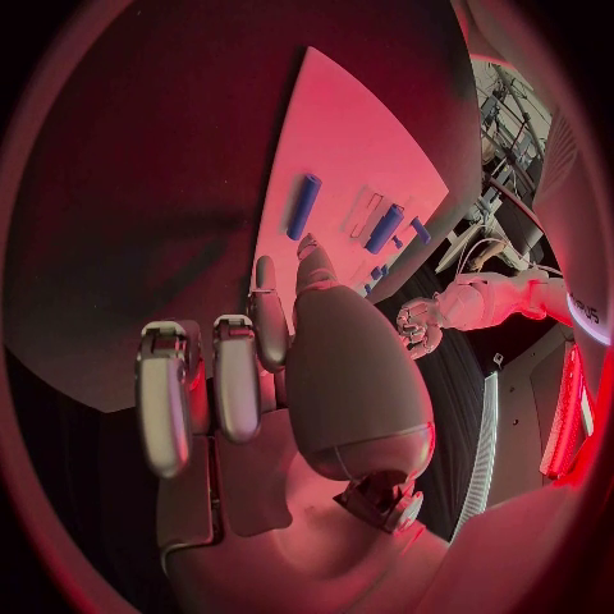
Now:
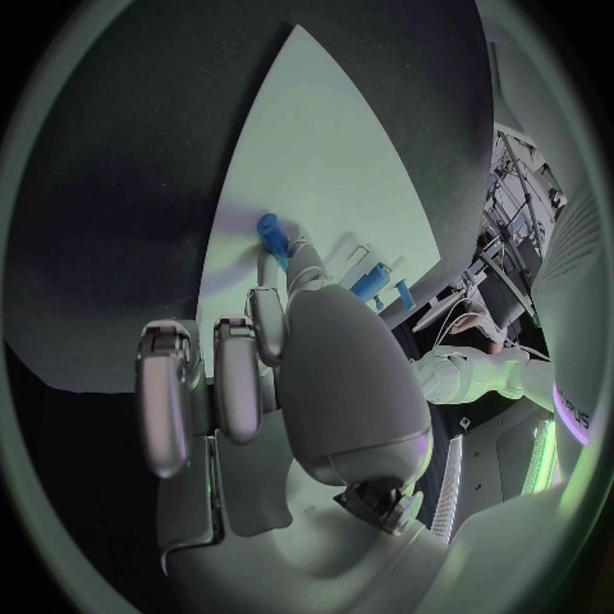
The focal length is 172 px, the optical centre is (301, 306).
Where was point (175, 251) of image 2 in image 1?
[233, 233]
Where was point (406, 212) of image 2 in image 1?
[408, 157]
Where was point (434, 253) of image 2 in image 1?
[441, 188]
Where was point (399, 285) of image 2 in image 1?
[414, 223]
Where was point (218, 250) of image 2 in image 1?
[268, 223]
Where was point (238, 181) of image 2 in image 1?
[281, 166]
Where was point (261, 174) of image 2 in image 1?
[297, 157]
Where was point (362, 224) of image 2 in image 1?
[374, 176]
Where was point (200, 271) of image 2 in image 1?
[253, 246]
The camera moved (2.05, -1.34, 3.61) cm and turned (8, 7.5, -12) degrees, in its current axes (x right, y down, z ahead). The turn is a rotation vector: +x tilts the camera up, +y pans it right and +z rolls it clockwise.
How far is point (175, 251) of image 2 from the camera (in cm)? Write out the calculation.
Match in image 1: (233, 233)
Lens distortion: too large to triangulate
Depth ~ 9.7 cm
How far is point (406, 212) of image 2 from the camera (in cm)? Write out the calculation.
Match in image 1: (408, 157)
Lens distortion: too large to triangulate
Depth ~ 14.7 cm
